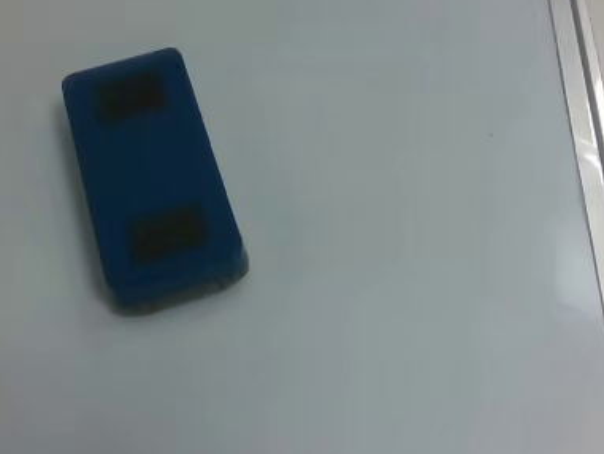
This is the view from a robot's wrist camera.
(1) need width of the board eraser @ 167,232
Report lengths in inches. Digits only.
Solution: 2.1
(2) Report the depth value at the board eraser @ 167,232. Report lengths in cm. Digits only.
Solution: 37.9
